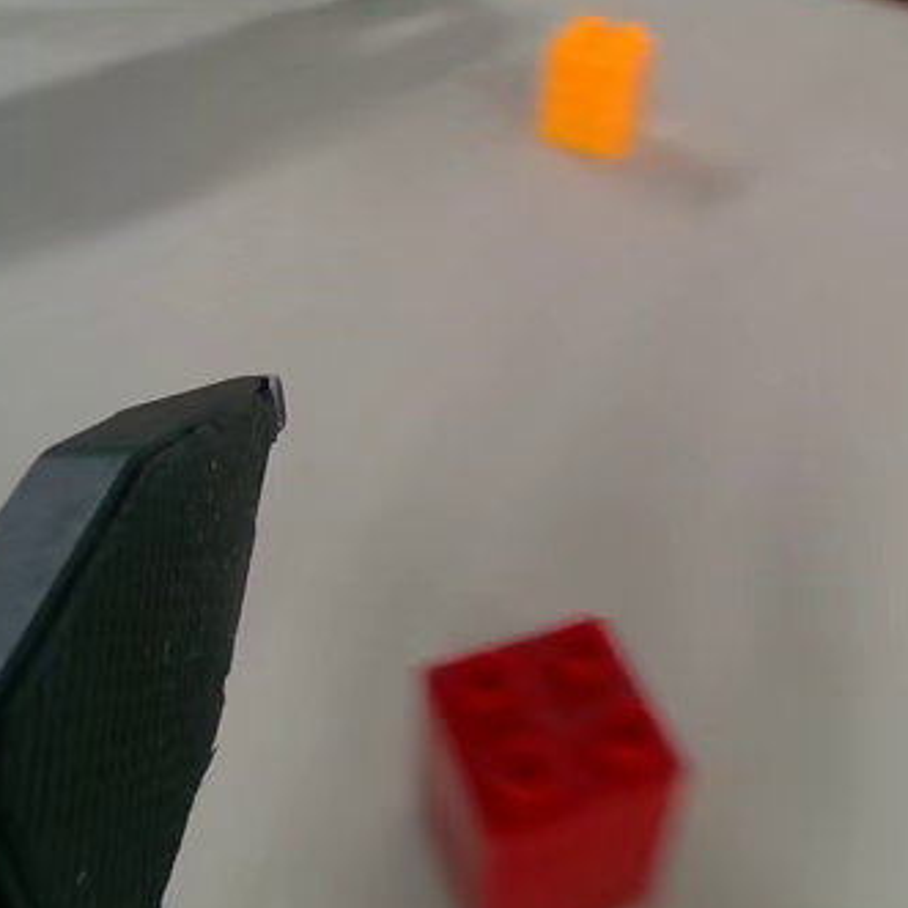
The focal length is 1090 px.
Would cropping away the right half of this picture keep the orange-yellow cube at 602,61 in view?
No
If this picture were rotated 90 degrees clockwise, which of the red cube at 552,761 or the orange-yellow cube at 602,61 would be further left?
The red cube
Using a camera frame where z increases straight out from the lens, is the z value of the red cube at 552,761 larger than that of the orange-yellow cube at 602,61?
No
